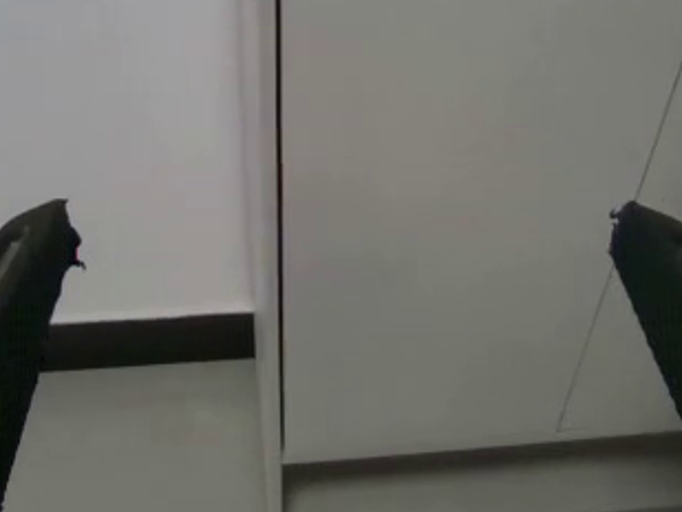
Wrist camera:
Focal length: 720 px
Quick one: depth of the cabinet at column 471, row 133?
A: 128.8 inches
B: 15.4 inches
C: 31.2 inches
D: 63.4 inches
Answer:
B
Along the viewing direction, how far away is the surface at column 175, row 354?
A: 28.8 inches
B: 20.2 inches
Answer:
A
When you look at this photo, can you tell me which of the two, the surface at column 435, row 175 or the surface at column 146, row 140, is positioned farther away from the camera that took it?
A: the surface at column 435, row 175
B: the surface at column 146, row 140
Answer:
B
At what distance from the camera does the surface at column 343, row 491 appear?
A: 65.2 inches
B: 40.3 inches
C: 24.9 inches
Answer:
C
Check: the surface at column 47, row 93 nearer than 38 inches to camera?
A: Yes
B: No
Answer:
A
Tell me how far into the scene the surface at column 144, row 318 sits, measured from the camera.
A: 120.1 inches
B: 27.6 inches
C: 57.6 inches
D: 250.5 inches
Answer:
B
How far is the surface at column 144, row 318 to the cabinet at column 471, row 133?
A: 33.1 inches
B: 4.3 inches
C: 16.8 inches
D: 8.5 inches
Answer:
C
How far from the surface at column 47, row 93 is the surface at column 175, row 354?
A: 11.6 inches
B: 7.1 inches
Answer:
A
